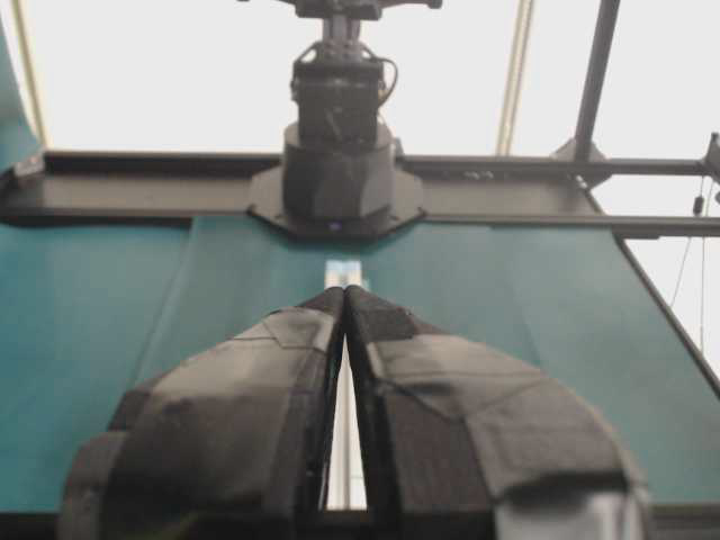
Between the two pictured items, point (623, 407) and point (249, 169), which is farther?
point (249, 169)

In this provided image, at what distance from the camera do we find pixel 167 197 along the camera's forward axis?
0.803m

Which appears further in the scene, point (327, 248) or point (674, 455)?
point (327, 248)

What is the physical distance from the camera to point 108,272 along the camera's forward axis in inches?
25.76

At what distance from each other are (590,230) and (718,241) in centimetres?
15.3

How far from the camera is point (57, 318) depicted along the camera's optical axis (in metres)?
0.588

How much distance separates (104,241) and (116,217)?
4.5 cm

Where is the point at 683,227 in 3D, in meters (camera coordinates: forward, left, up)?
(0.766, -0.361, 0.041)

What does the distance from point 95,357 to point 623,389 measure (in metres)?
0.395

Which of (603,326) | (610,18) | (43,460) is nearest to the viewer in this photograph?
(43,460)

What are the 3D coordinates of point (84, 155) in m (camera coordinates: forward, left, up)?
(0.869, 0.319, 0.134)

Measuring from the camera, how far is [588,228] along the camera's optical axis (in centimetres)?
75.2

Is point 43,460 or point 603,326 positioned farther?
point 603,326

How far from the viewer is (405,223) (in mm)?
733

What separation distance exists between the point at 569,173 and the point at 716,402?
1.479 ft

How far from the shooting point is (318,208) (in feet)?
2.376

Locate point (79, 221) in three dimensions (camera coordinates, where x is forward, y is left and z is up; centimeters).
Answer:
(74.5, 27.9, 4.6)

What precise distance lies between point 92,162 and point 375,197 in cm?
36.7

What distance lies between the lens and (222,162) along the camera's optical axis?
2.854 feet

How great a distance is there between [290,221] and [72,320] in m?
0.236

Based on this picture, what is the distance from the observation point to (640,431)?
48.4 cm

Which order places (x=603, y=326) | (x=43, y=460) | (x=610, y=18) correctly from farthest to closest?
(x=610, y=18)
(x=603, y=326)
(x=43, y=460)

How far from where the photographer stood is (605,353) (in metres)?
0.561
